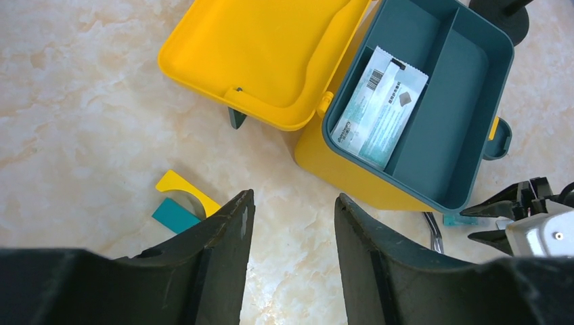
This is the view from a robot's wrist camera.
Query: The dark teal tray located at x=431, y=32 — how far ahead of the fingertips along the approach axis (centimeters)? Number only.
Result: 23.6
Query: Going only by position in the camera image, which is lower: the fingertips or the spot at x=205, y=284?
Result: the spot at x=205, y=284
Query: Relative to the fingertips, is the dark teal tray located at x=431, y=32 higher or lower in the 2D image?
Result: higher
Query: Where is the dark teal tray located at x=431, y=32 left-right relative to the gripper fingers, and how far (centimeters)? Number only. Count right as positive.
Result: 15.4
